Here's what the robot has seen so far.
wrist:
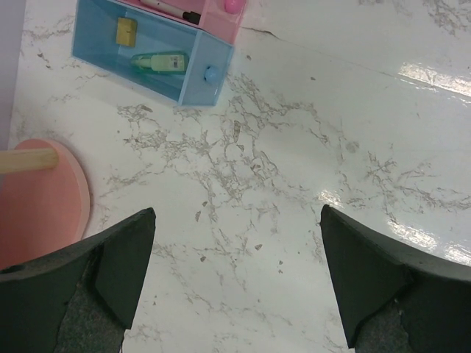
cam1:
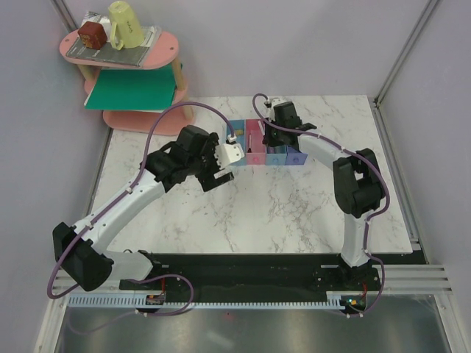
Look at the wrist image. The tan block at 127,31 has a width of 2.5 centimetres.
